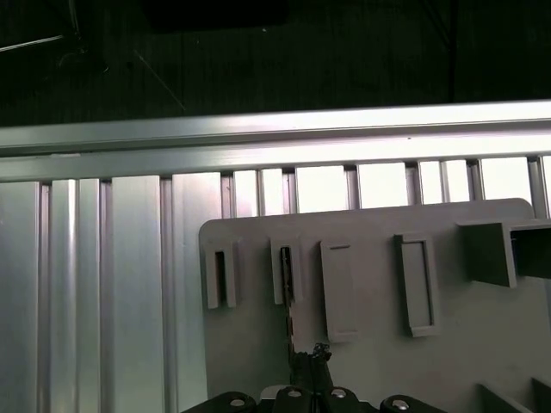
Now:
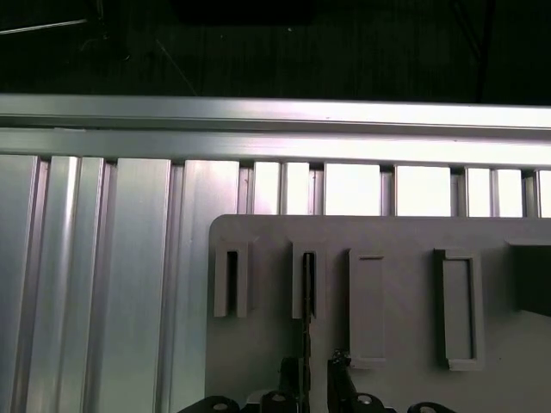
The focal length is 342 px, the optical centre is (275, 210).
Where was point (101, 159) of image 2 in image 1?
[96, 180]
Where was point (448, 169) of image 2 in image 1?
[402, 163]
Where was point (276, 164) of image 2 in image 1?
[253, 172]
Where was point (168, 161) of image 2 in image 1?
[157, 176]
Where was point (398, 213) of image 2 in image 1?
[361, 206]
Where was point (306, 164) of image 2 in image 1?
[279, 169]
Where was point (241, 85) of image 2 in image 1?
[221, 88]
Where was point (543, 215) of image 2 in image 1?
[487, 197]
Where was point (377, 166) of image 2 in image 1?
[341, 166]
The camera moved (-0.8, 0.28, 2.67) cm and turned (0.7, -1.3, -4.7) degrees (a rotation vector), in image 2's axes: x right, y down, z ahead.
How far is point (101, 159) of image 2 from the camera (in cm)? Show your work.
In image 1: (96, 180)
Lens distortion: small
With the camera's turn undone = (96, 180) rotated by (-0.7, 1.3, 4.7) degrees = (109, 170)
Parallax in y = 170 - 159 = 11 px
Pixels from centre = 170 - 210 = -40 px
Depth = (focal length * move down - pixels from centre * move ahead) / parallax = (342 * 0.28 - (-40) * 2.67) / 11 = (95.76 - (-106.8)) / 11 = 202.56 / 11 = 18.4 cm
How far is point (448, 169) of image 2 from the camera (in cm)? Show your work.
In image 1: (402, 163)
Lens distortion: small
With the camera's turn undone = (402, 163) rotated by (-0.7, 1.3, 4.7) degrees = (414, 178)
Parallax in x = 414 - 448 = -34 px
Pixels from centre = 414 - 275 = 139 px
Depth = (focal length * move right - pixels from centre * move ahead) / parallax = (342 * (-0.8) - 139 * 2.67) / (-34) = (-273.6 - 371.13) / (-34) = -644.73 / (-34) = 19.0 cm
